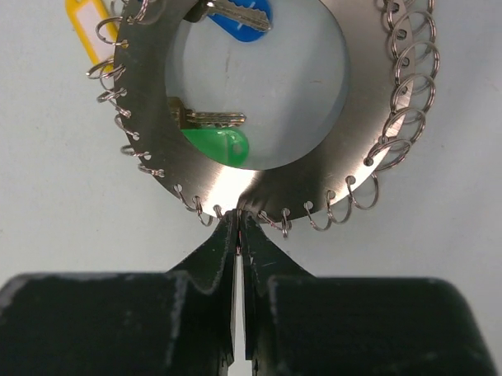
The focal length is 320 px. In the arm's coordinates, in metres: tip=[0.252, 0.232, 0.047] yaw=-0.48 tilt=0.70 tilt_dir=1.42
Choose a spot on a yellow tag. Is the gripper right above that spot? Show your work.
Yellow tag: pixel (86, 11)
Where the gripper would land: (250, 203)
Offset right in the picture ≈ -0.096 m
Offset up in the picture ≈ 0.102 m
Picture right, in the arm's axes = (cos(yaw), sin(yaw)) = (cos(-0.48), sin(-0.48)) = (0.887, -0.462)
Picture up, in the arm's axes = (-sin(yaw), cos(yaw)) = (0.462, 0.887)
Move = offset right × picture right + offset up × picture up = -0.096 × (0.887, -0.462) + 0.102 × (0.462, 0.887) = (-0.038, 0.135) m
Goal = tip + move = (0.252, 0.232) + (-0.038, 0.135) = (0.214, 0.367) m
Length of the move = √((-0.038)² + 0.135²) = 0.140 m
Lined up (within 0.02 m)? 0.140 ≥ 0.02, so no
